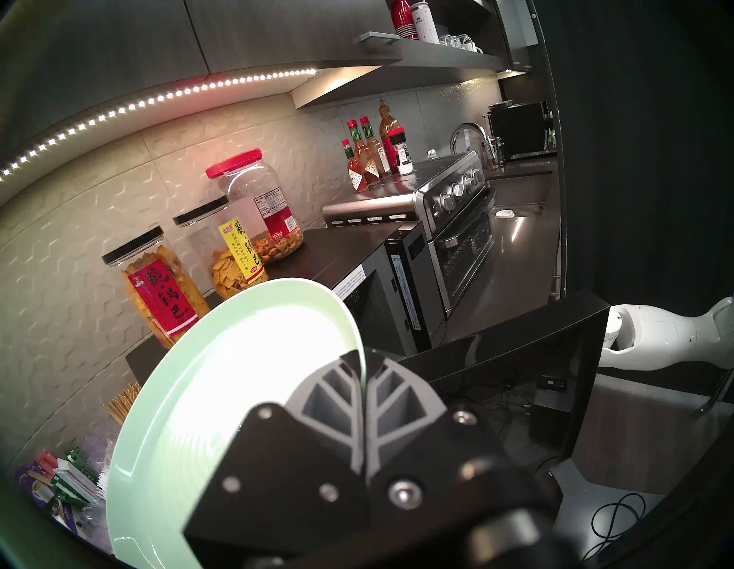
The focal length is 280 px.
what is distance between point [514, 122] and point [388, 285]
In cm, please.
Just about 189.3 cm.

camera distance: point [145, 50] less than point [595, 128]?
yes

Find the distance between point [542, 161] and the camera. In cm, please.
Somewhere near 168.8 cm.

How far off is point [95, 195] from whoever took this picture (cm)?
The depth is 42.3 cm.

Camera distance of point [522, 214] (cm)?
Roughly 115.1 cm from the viewpoint.

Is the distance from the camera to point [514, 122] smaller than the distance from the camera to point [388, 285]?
no

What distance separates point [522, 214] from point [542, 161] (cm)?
The distance is about 88.8 cm.

